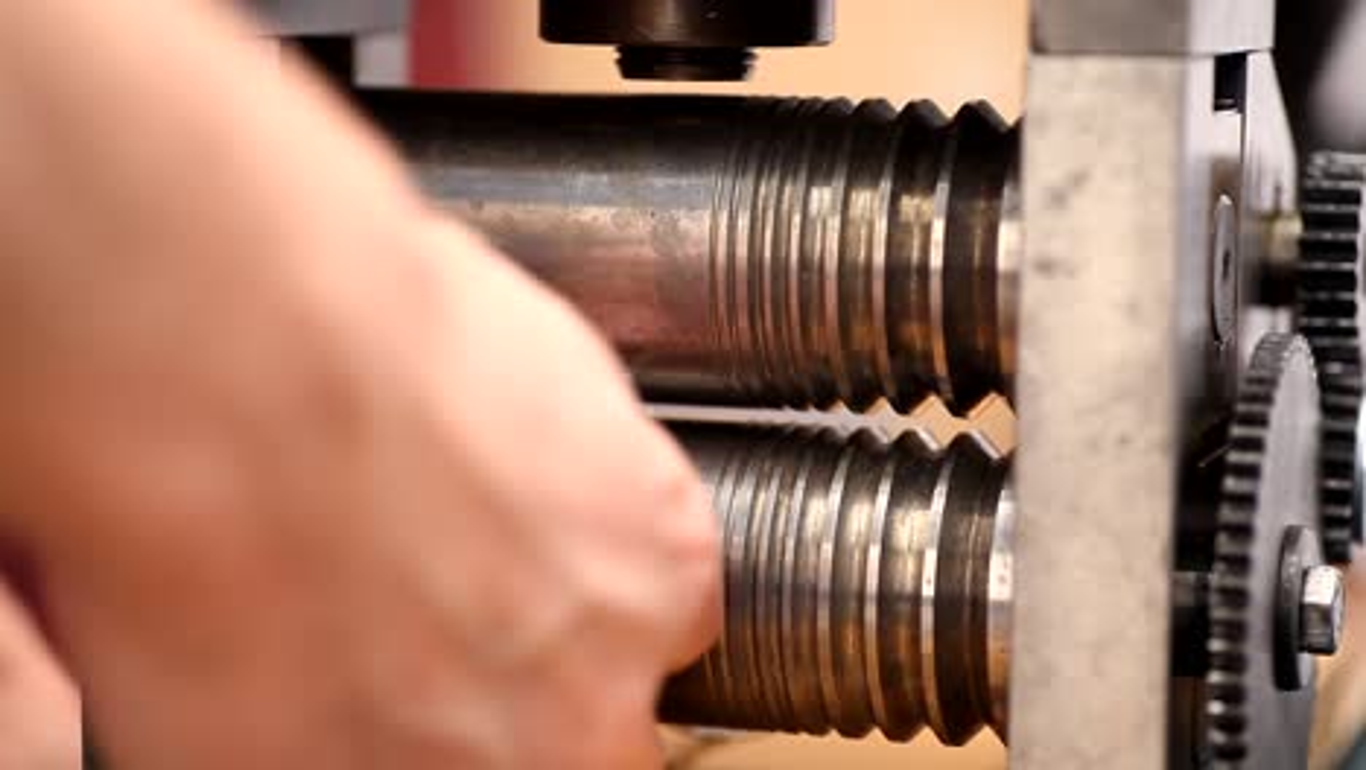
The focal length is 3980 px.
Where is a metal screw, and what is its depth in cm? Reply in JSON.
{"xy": [1320, 611], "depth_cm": 62.9}
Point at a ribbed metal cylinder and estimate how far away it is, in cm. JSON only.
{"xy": [748, 234], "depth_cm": 64.6}
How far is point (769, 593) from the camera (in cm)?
64.8
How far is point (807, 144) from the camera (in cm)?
65.7
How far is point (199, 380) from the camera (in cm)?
39.6
